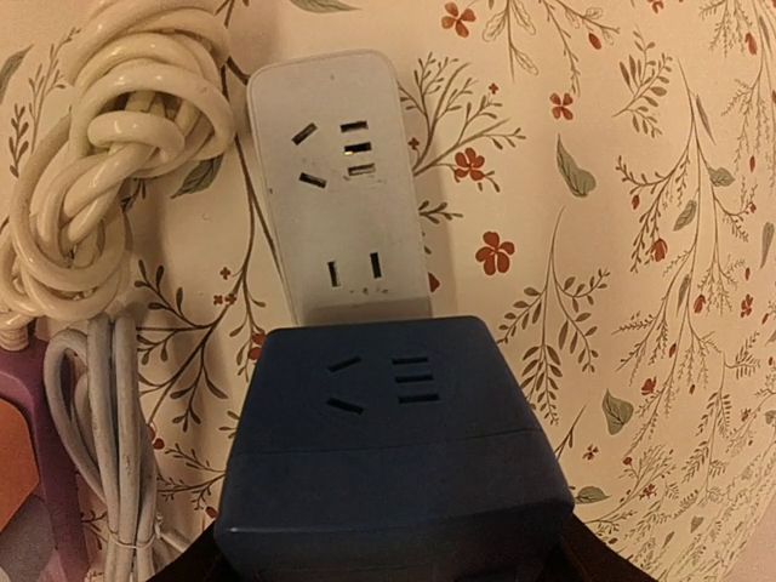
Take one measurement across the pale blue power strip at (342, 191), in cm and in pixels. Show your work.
Physical span ≈ 4.4 cm
Endpoints: (266, 205), (414, 179)
Span in pixels = √((414 − 266)² + (205 − 179)²) = 150 px
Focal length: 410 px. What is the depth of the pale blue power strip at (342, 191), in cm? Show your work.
Depth = focal length × physical span / span in pixels = 410 × 4.4 / 150 = 12.0 cm
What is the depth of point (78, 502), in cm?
15.0
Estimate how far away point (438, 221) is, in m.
0.151
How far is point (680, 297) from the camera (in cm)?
18.6
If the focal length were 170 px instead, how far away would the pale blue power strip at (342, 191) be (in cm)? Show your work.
Depth = focal length × physical span / span in pixels = 170 × 4.4 / 150 = 5.0 cm
